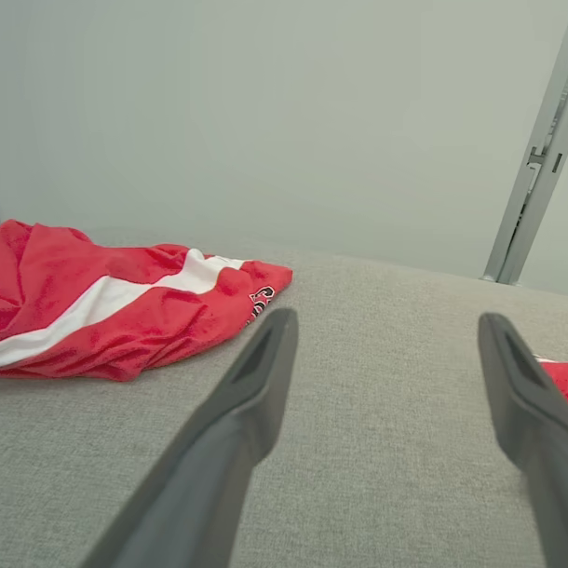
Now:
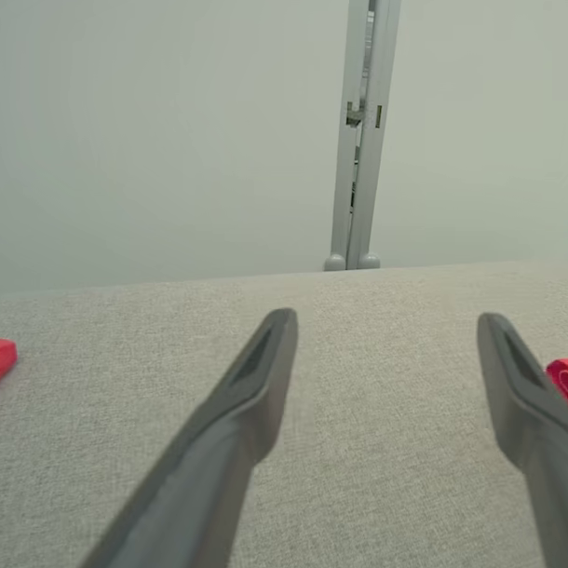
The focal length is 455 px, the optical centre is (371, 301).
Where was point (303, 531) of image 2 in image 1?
[471, 425]
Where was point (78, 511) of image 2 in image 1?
[336, 371]
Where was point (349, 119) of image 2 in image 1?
[530, 161]
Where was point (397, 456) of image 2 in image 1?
hidden
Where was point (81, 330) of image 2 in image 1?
[324, 275]
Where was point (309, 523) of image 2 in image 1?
[475, 422]
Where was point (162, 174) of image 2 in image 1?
[367, 181]
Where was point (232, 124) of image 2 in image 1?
[431, 151]
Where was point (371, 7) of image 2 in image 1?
out of view
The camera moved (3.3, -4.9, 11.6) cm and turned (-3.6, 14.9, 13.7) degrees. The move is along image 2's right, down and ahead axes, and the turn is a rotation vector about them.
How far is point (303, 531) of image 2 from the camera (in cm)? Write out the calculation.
In image 1: (471, 425)
Lens distortion: small
With the camera's turn undone = (471, 425) rotated by (3.6, -14.9, -13.7) degrees = (374, 380)
Parallax in y = 380 - 531 = -151 px
Pixels from centre = 380 - 301 = 79 px
Depth = (focal length × move down - pixels from centre × move ahead) / parallax = (455 × (-4.9) - 79 × 11.6) / (-151) = (-2229.5 - 916.4) / (-151) = -3145.9 / (-151) = 20.8 cm
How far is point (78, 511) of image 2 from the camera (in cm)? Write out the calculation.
In image 1: (336, 371)
Lens distortion: too large to triangulate
Depth by eye ≈ 19.9 cm
